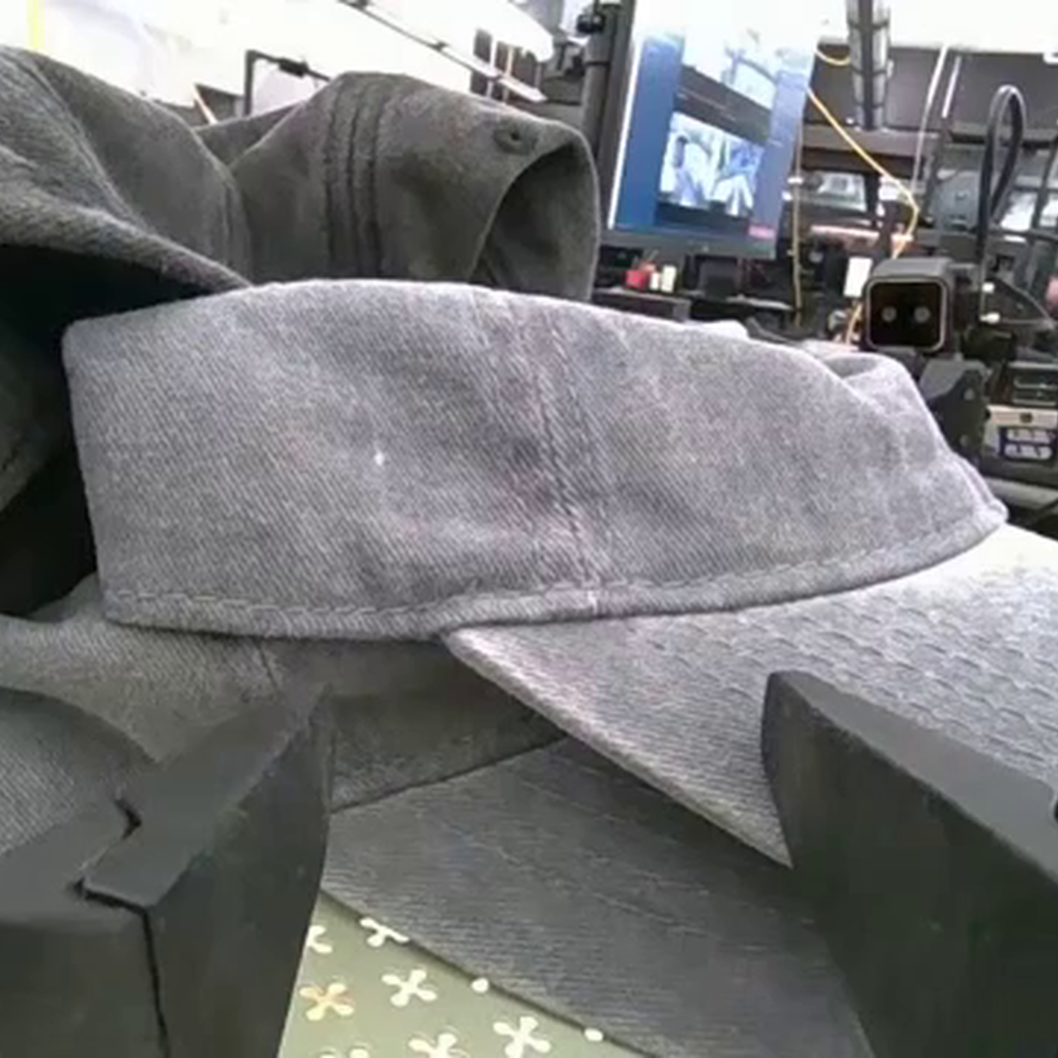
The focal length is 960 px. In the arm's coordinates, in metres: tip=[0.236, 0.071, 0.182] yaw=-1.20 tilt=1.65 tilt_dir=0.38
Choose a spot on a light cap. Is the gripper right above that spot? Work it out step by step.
Light cap: at (536, 442)
Going straight down, the gripper lands at: (506, 950)
Gap right in the picture ≈ -0.002 m
Gap up in the picture ≈ 0.027 m
Picture right, in the arm's axes = (cos(yaw), sin(yaw)) = (cos(-1.20), sin(-1.20)) = (0.362, -0.932)
Picture up, in the arm's axes = (-sin(yaw), cos(yaw)) = (0.932, 0.362)
Move = gap right · picture right + gap up · picture up = -0.002 · (0.362, -0.932) + 0.027 · (0.932, 0.362) = (0.024, 0.012) m
Target = tip + move = (0.236, 0.071) + (0.024, 0.012) = (0.260, 0.083) m
Length of the move = √(0.024² + 0.012²) = 0.027 m
Lined up (within 0.02 m)? 0.027 ≥ 0.02, so no
